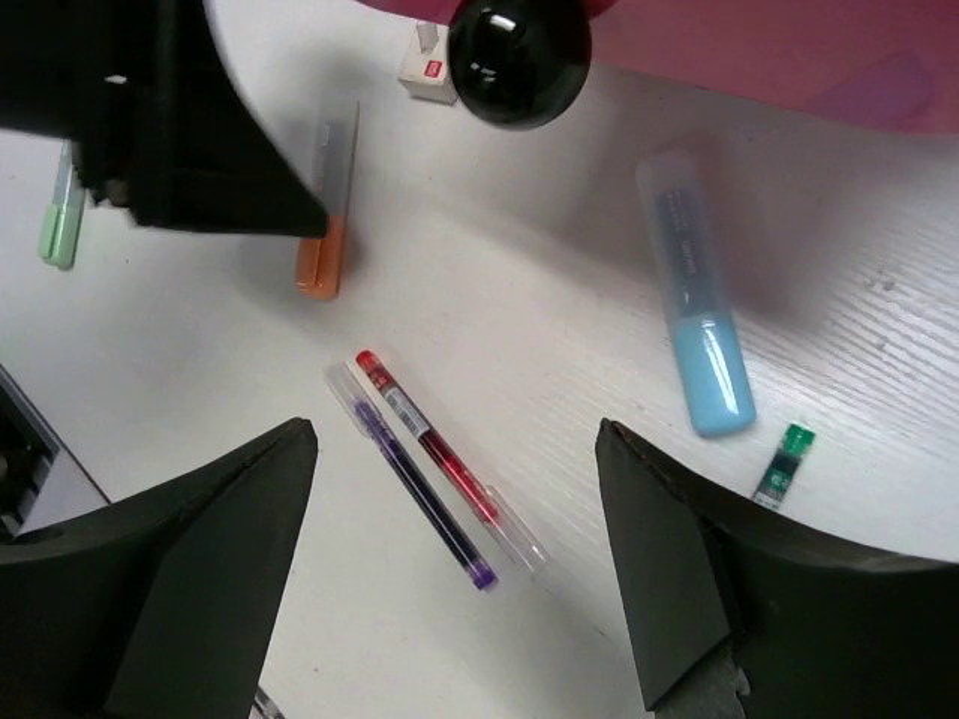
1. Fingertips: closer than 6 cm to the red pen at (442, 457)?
no
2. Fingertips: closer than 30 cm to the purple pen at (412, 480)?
yes
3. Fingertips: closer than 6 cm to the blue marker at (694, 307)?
no
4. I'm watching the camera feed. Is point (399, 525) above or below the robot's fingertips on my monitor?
below
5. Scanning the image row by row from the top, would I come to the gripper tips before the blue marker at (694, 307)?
no
